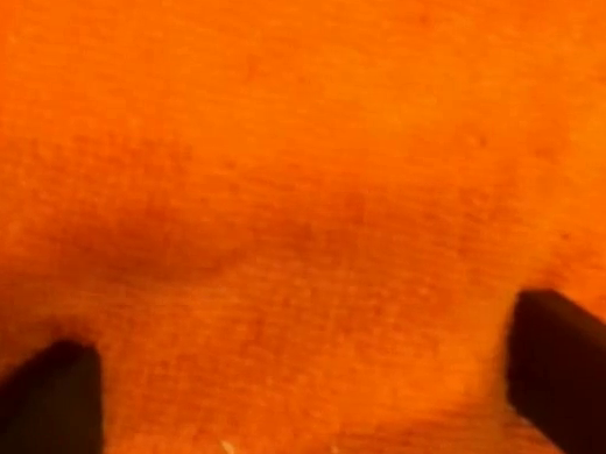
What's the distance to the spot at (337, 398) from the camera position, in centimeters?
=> around 15.7 cm
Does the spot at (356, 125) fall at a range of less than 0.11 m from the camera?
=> no
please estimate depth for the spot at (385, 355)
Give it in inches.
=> around 6.3 in
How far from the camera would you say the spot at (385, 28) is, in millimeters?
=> around 154 mm
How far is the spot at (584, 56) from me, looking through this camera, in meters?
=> around 0.168 m
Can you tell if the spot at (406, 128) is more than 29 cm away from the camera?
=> no
